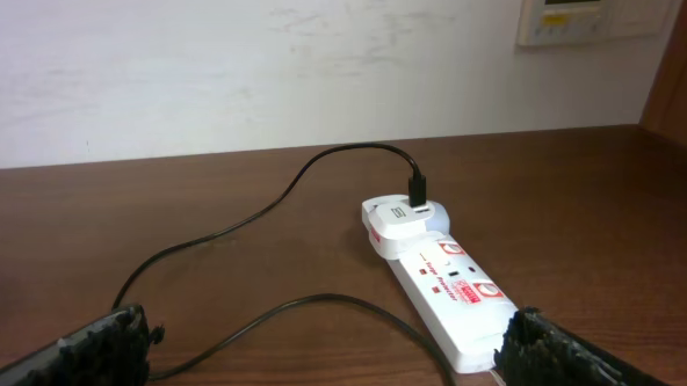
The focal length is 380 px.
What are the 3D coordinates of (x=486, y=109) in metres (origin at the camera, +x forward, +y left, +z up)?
(0.623, -0.235, 0.137)

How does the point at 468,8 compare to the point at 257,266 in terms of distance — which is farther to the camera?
the point at 468,8

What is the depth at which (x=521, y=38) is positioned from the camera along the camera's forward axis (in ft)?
1.833

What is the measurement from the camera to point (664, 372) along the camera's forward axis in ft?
0.877

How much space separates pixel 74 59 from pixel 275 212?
37.8cm

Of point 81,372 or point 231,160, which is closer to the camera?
point 81,372

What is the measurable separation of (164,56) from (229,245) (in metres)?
0.316

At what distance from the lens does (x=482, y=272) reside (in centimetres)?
32.4

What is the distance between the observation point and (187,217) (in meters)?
0.454

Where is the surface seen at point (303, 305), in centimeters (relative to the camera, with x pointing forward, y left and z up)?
(32.7, 3.5, -9.8)

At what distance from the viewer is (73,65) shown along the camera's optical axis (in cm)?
52.5

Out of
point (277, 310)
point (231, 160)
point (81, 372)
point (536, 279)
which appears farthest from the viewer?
point (231, 160)

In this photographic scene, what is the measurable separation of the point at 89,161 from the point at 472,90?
633 mm

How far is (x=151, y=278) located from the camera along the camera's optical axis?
1.188ft

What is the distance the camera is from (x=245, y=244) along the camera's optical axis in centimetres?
40.5

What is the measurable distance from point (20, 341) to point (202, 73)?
1.293 feet

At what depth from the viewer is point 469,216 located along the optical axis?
43.8cm

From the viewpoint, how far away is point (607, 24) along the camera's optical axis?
1.833ft

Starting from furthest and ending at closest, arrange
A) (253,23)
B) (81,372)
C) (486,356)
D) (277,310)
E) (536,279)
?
(253,23)
(536,279)
(277,310)
(486,356)
(81,372)

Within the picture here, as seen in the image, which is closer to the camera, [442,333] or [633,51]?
[442,333]

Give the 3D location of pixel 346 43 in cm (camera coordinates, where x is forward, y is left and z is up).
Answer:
(55.0, -0.4, 22.0)

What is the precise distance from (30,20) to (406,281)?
0.596 metres

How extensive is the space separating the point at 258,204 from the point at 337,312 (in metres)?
0.203
